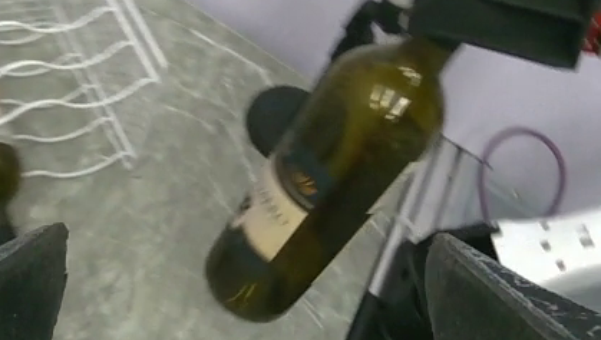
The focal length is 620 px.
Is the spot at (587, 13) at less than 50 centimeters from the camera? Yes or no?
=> Yes.
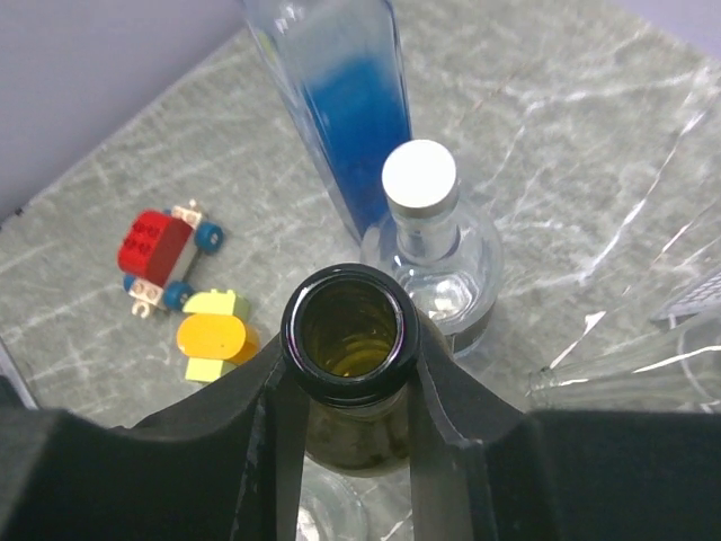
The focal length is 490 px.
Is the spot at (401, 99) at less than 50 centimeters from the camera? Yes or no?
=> Yes.
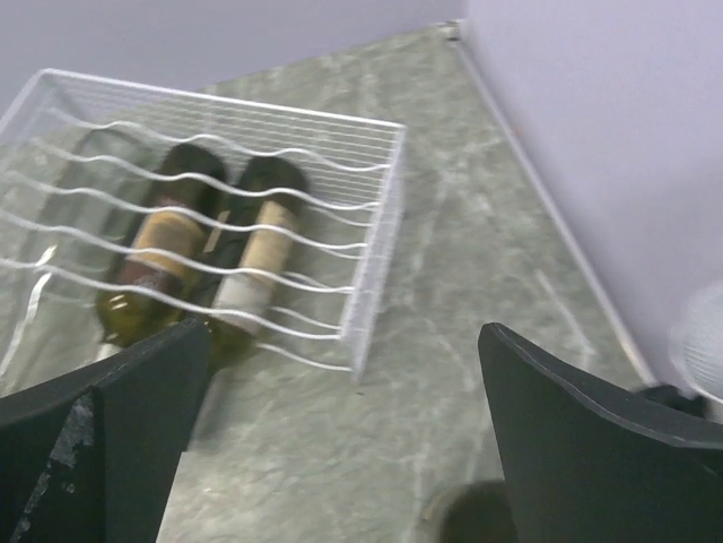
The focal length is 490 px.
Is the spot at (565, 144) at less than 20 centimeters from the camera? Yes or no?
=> No.
